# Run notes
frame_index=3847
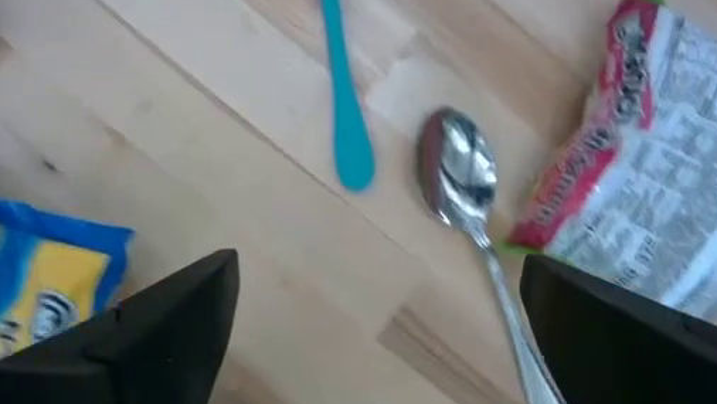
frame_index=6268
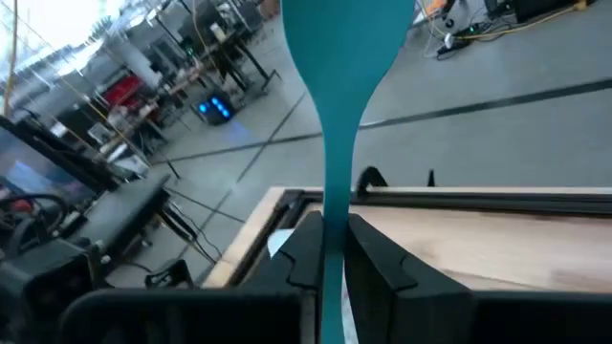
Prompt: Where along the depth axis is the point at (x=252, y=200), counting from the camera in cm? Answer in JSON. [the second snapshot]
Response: {"estimate_cm": 261.0}

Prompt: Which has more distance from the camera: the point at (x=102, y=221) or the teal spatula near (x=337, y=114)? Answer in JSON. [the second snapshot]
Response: {"estimate": "point at (x=102, y=221)"}

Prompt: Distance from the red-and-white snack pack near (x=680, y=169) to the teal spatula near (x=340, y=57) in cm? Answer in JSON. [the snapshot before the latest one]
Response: {"estimate_cm": 15.7}

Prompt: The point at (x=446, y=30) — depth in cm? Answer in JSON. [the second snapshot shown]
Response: {"estimate_cm": 283.9}

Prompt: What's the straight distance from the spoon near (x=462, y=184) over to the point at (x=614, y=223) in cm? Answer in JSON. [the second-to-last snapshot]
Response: {"estimate_cm": 6.5}

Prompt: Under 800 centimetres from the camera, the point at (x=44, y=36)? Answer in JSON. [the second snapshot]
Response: {"estimate": true}

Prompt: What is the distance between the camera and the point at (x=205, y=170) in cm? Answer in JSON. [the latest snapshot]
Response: {"estimate_cm": 379.8}

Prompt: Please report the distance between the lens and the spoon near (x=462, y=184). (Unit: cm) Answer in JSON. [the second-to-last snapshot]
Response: {"estimate_cm": 21.7}

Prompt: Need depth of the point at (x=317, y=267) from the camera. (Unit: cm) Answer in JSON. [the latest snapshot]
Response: {"estimate_cm": 6.7}

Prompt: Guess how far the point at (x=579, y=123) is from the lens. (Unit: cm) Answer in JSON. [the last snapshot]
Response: {"estimate_cm": 147.1}

